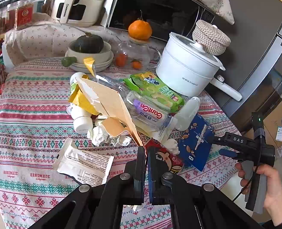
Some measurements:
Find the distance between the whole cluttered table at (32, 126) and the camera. 21.9 cm
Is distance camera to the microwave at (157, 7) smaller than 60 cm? yes
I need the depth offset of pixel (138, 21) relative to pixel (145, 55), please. -10.2 cm
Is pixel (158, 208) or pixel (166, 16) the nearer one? pixel (158, 208)
